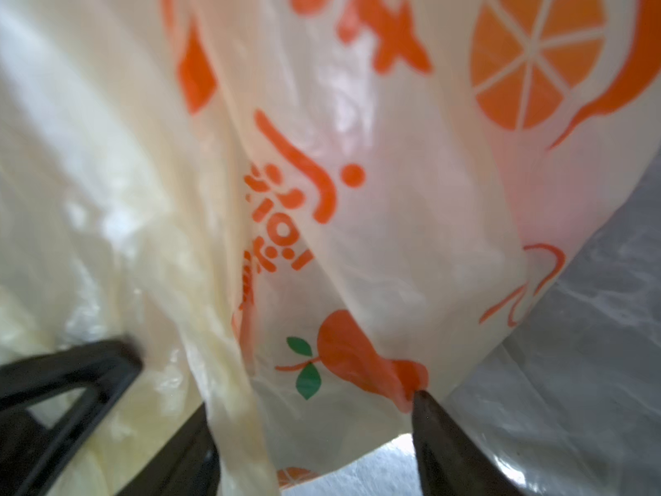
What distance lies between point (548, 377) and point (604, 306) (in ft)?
0.125

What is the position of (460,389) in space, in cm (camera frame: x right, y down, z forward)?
(7.1, 7.2, 15.6)

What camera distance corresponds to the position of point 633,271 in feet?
0.413

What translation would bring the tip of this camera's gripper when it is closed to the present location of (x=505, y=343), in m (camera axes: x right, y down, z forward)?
(0.094, -0.005, 0.052)

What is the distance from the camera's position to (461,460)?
6.7 centimetres

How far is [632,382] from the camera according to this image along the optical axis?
12.2cm

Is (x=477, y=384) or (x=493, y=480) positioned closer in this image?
(x=493, y=480)

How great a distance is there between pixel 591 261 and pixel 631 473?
8.0 centimetres

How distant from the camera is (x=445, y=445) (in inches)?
2.87

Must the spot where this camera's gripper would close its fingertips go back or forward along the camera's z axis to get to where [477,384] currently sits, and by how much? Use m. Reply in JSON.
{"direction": "forward", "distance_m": 0.056}

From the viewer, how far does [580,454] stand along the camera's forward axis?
12.7 cm

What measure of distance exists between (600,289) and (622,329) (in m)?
0.017

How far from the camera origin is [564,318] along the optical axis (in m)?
0.136

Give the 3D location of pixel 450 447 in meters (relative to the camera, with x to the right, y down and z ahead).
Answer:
(0.030, 0.047, 0.071)

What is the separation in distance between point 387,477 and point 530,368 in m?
0.099

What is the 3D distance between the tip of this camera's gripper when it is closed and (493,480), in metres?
0.052

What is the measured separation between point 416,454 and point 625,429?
0.321 feet

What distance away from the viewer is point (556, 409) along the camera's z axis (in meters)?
0.133

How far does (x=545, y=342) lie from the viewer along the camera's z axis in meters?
0.138

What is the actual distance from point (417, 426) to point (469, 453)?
2.5cm

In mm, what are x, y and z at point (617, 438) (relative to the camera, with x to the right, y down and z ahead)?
(119, 74, 122)

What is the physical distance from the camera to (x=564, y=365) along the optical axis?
13.4cm

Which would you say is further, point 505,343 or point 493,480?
point 505,343
